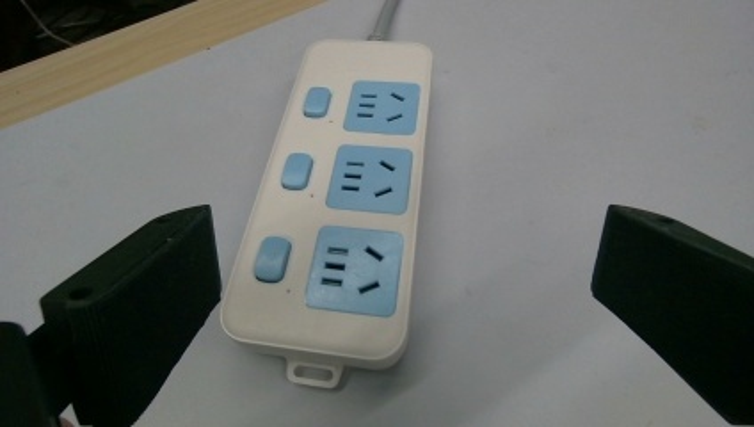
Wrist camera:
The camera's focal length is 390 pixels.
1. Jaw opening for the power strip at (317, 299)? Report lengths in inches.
Around 2.7 in.
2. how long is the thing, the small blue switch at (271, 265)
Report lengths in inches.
Around 0.7 in.
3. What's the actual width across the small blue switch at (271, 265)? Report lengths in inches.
Around 0.5 in.
